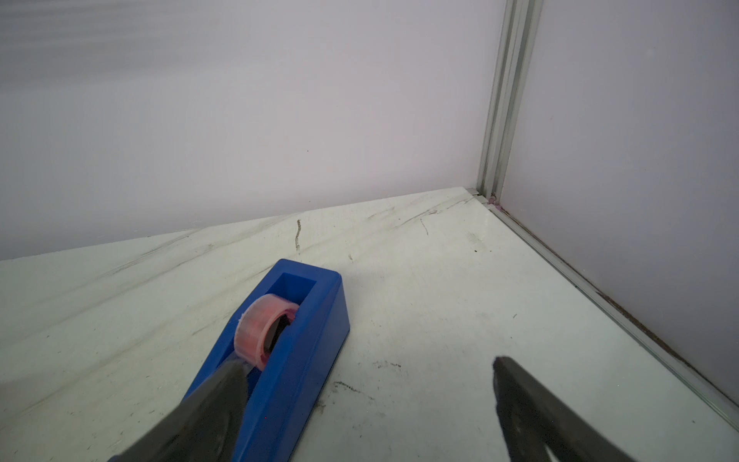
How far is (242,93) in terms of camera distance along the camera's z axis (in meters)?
0.340

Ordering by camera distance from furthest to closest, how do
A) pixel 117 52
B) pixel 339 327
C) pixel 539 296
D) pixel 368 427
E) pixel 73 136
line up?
pixel 73 136
pixel 117 52
pixel 539 296
pixel 339 327
pixel 368 427

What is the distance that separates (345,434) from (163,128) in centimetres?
39.1

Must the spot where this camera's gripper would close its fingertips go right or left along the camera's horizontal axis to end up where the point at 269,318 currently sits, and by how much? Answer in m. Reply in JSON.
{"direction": "left", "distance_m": 0.054}

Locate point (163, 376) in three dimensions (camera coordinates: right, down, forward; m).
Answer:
(-0.162, 0.116, 0.210)

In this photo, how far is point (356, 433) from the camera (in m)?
0.172

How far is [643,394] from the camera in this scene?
18.0 cm

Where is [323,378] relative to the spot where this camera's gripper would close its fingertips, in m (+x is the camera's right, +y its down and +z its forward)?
(-0.029, 0.055, 0.094)

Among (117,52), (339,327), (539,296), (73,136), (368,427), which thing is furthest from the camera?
(73,136)

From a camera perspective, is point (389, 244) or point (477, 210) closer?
point (389, 244)

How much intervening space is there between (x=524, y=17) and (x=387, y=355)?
1.394 ft

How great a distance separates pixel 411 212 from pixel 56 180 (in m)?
0.481

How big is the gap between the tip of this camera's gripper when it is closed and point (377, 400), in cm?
11.5

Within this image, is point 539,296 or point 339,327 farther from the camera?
point 539,296

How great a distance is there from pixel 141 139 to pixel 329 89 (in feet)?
0.837

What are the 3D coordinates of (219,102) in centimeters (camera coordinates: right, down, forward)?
(-19.0, -14.8, 33.9)

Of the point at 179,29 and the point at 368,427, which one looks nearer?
the point at 368,427

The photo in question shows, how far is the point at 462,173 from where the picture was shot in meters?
0.458

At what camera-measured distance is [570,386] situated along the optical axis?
0.187 metres

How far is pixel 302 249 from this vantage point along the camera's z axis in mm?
331

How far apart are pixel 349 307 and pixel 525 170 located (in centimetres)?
32.0

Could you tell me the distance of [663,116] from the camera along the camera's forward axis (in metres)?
0.221

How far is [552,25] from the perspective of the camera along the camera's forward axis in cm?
31.6

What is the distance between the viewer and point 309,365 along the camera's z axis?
0.166m

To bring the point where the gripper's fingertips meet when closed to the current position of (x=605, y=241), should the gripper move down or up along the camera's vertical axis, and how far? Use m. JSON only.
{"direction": "up", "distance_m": 0.032}

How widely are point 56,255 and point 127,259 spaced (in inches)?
4.46

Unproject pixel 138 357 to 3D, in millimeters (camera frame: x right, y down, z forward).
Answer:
(-196, 109, 224)
